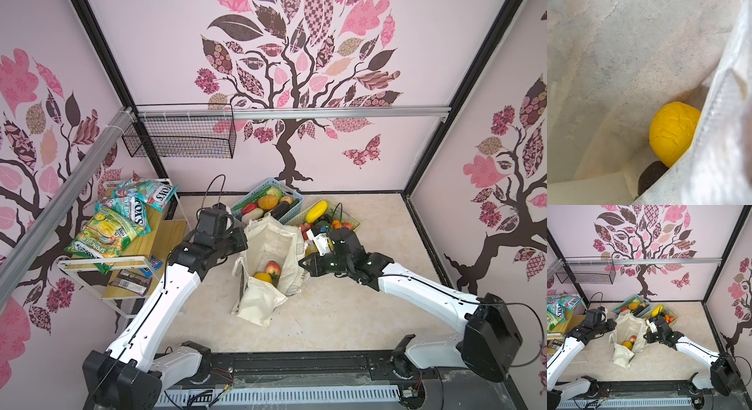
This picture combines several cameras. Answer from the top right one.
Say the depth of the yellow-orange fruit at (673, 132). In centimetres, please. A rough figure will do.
23 cm

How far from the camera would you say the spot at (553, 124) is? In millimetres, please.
229 mm

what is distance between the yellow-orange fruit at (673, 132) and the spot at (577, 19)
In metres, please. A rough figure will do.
0.12 m

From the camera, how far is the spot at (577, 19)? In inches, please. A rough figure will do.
7 in

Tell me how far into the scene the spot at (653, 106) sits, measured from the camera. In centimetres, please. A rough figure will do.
24 cm

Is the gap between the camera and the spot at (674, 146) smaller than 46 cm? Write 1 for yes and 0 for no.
1

